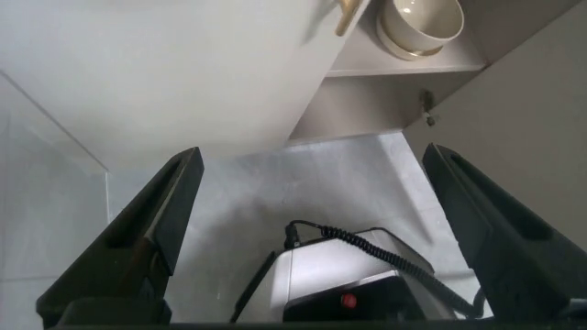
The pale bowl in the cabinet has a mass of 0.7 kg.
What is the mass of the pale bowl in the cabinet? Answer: The pale bowl has a mass of 0.7 kg.
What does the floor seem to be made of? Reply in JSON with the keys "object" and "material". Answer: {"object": "floor", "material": "tile"}
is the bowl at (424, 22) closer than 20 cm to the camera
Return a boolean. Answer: False
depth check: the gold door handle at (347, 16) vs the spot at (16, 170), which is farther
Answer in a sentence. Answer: The spot at (16, 170) sits farther back.
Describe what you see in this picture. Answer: A black two-fingered gripper, with a coiled black cable and a white and black device between its fingers, is above a grey tiled floor in front of an open white cabinet with a pale bowl inside.
